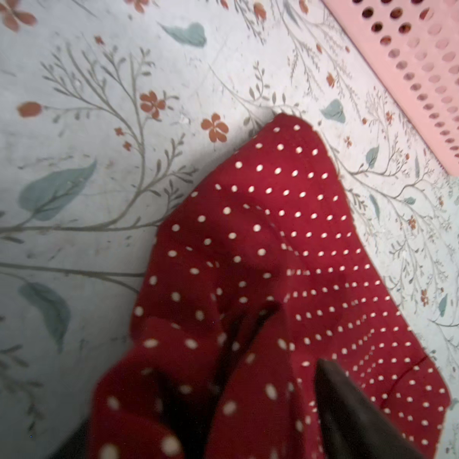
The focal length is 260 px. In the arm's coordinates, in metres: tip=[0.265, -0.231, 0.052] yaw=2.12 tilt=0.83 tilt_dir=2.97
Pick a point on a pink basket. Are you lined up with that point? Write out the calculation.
Pink basket: pixel (451, 54)
Spot straight below the gripper: (186, 348)
Error right in the picture ~ 0.208 m
Error up in the picture ~ 0.198 m
Picture right, in the arm's axes = (cos(yaw), sin(yaw)) = (cos(2.12), sin(2.12)) = (-0.522, 0.853)
Picture up, in the arm's axes = (-sin(yaw), cos(yaw)) = (-0.853, -0.522)
Move = error right * picture right + error up * picture up = 0.208 * (-0.522, 0.853) + 0.198 * (-0.853, -0.522) = (-0.277, 0.074) m
Goal = tip + move = (0.265, -0.231) + (-0.277, 0.074) = (-0.012, -0.157) m
Length of the move = sqrt((-0.277)**2 + 0.074**2) = 0.287 m
Lined up (within 0.02 m)? 0.287 >= 0.02, so no
